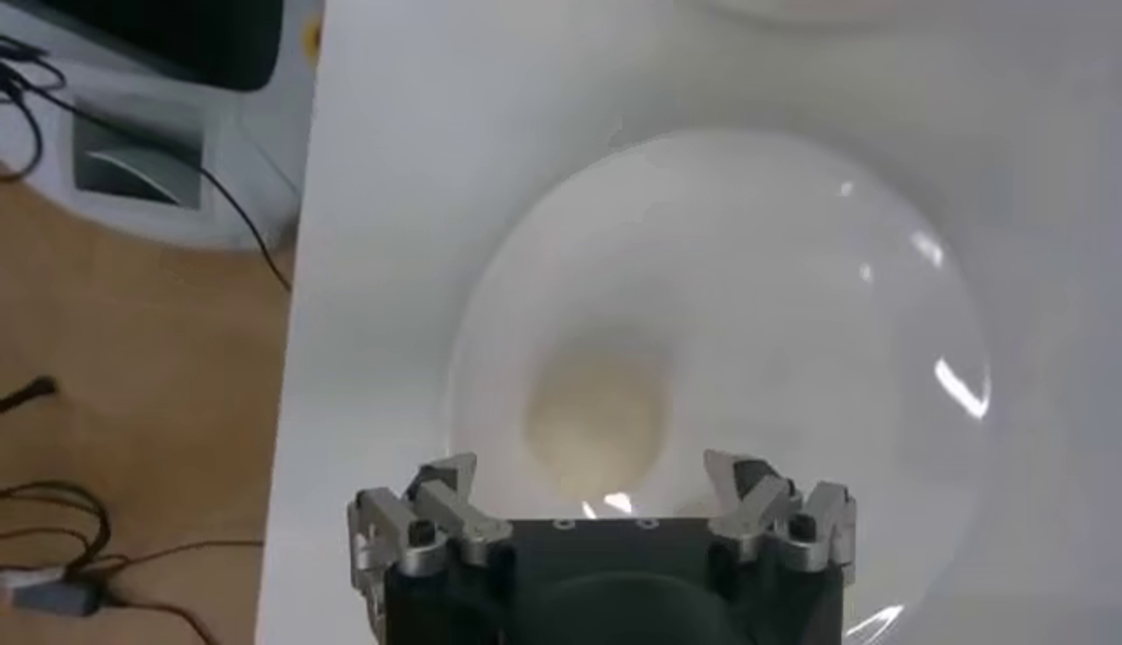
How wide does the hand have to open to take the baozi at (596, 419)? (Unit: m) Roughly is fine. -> 0.08m or so.
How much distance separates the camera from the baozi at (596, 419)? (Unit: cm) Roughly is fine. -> I'd estimate 33cm.
